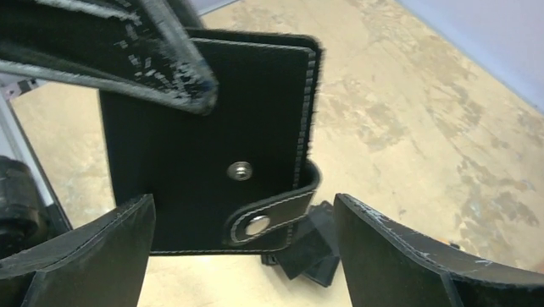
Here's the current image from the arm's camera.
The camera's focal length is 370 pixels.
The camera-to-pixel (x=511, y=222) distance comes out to 0.532 metres.
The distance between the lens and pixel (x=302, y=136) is 0.130 metres.
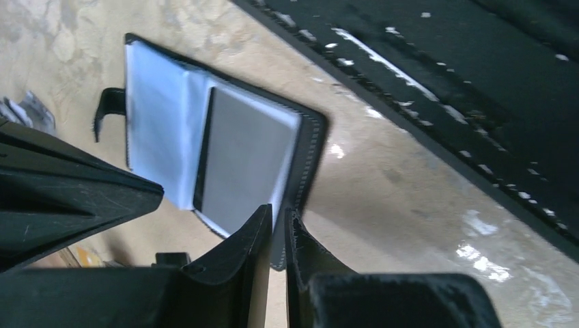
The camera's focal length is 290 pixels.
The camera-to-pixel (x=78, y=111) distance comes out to 0.271 metres.
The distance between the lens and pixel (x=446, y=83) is 0.103 metres.
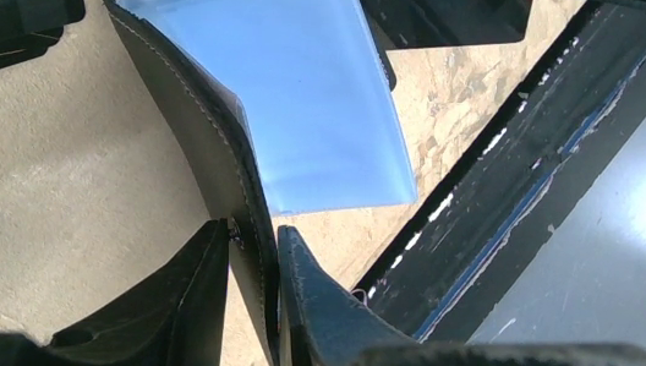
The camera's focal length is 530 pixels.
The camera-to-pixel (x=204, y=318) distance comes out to 0.092 metres.
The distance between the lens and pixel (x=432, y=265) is 0.298 metres.
